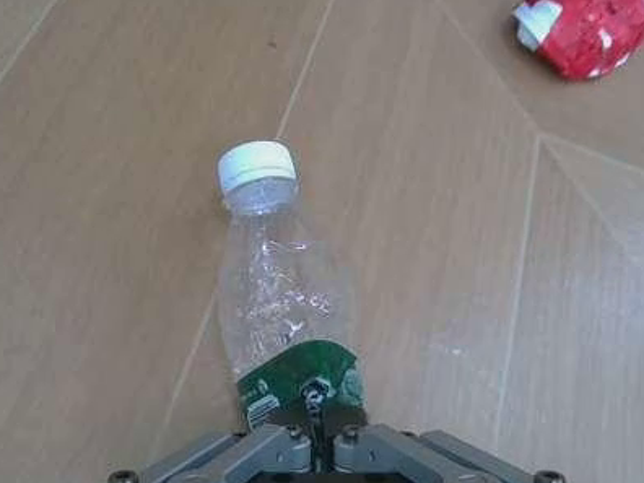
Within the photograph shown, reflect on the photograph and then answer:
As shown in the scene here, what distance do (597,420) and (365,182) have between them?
0.16 m

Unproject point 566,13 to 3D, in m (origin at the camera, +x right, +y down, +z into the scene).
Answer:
(0.145, -0.135, 0.392)

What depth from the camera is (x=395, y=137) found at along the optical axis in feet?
1.19

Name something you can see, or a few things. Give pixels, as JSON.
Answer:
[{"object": "little clear bottle", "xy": [278, 283]}]

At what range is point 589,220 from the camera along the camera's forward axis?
36.3 centimetres

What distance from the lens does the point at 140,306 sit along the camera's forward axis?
0.28 metres

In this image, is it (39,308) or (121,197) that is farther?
(121,197)

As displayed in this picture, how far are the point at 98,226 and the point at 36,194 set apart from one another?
33 mm

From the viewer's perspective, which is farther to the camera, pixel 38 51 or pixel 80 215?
pixel 38 51

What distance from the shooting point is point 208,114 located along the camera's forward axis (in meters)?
0.34

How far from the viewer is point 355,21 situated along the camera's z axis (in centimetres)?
39.9

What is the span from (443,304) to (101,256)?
165 millimetres

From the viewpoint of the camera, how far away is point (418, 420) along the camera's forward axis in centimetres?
28.4

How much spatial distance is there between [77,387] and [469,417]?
0.17m

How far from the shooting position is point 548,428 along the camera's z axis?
0.975 ft

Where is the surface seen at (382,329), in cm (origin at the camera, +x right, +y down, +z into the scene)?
(2.9, 4.2, 30.1)

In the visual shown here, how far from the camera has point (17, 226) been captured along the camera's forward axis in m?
0.28

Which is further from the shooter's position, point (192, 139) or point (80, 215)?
point (192, 139)
